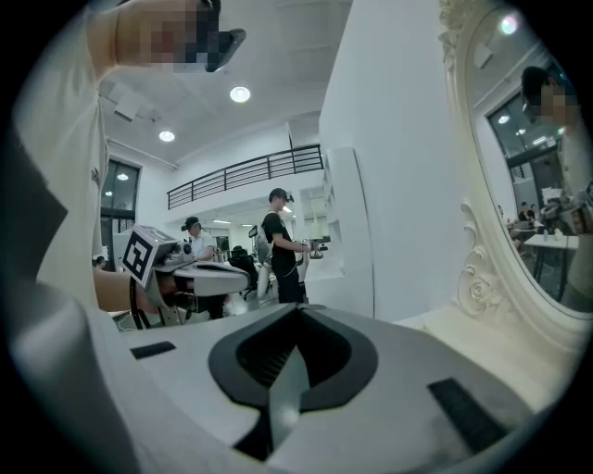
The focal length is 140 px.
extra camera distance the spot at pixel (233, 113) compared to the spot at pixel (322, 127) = 0.75 m
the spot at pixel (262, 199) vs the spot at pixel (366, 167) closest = the spot at pixel (366, 167)
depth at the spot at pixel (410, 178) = 0.50 m
